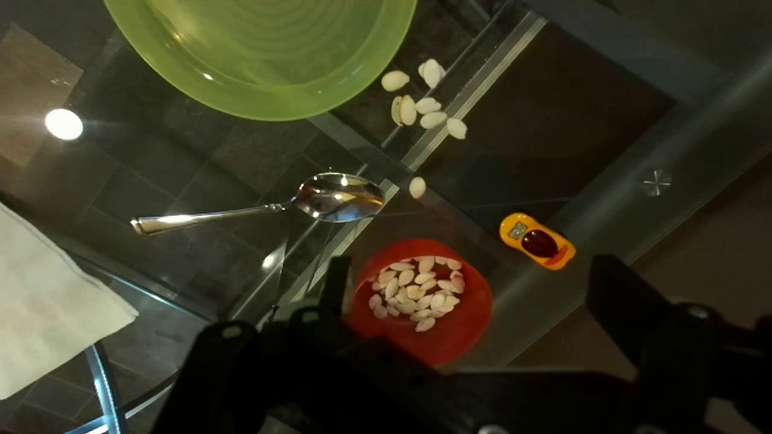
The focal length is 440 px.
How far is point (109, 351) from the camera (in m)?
0.415
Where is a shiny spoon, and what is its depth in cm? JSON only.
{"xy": [339, 198], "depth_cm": 32.9}
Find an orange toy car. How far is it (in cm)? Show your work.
Position in the image: (526, 235)
Endpoints: (528, 255), (545, 226)
Size in pixels = √((545 - 528)² + (255 - 226)²) = 34 px
Actual size ≈ 2.8 cm
Depth = focal length × actual size / size in pixels = 440 × 2.8 / 34 = 36.2 cm
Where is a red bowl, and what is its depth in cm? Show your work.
Position in the image: (438, 345)
Endpoints: (361, 272), (487, 326)
Size in pixels = √((487 - 361)² + (326 - 272)²) = 137 px
Actual size ≈ 11.8 cm
Depth = focal length × actual size / size in pixels = 440 × 11.8 / 137 = 37.9 cm
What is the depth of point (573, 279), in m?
0.425
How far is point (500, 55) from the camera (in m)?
0.316
